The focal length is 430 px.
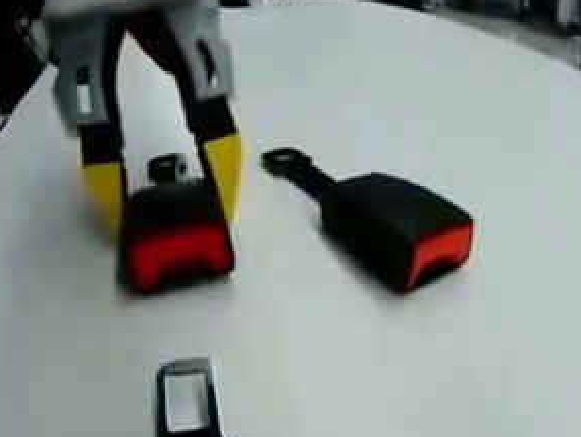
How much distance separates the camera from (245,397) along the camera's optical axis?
0.148m

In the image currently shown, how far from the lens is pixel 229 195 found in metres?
0.232

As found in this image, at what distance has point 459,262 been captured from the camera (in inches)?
7.93

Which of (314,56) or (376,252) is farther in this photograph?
(314,56)

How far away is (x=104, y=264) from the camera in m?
0.212

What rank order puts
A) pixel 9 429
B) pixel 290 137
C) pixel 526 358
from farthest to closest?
pixel 290 137 → pixel 526 358 → pixel 9 429

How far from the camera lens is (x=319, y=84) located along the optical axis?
474mm

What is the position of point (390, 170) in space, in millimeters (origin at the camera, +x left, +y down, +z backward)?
(-71, -36, -299)

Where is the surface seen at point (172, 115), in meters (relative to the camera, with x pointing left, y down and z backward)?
(0.108, -0.103, -0.400)

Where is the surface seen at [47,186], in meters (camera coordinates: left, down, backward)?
(0.182, -0.032, -0.294)

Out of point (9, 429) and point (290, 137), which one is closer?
point (9, 429)

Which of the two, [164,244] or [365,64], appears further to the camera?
[365,64]

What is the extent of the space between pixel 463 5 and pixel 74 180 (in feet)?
19.696

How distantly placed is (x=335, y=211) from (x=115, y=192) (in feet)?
0.377

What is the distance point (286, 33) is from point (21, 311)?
74.3 cm

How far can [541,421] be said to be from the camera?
0.457 ft

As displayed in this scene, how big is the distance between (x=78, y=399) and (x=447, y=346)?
15.5cm

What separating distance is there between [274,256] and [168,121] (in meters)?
0.228

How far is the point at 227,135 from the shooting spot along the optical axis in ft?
0.745

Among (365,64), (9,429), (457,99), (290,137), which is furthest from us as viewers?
(365,64)

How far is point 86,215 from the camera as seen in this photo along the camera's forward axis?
0.255 metres

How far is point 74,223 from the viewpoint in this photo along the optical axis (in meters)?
0.247

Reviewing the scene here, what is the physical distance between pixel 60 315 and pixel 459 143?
32.8cm
